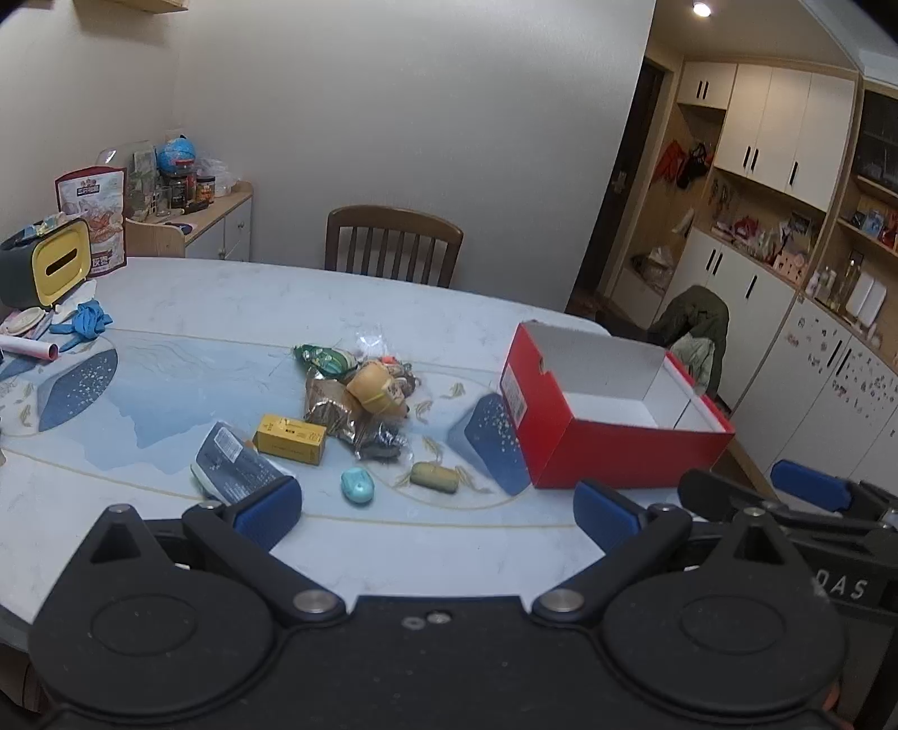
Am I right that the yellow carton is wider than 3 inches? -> No.
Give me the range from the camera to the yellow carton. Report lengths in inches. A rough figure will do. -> 16 inches.
